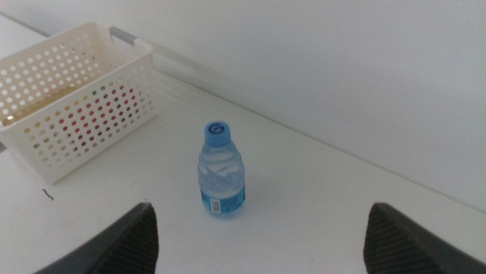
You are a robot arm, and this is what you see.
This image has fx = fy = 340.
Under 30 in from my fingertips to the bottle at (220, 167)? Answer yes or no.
yes
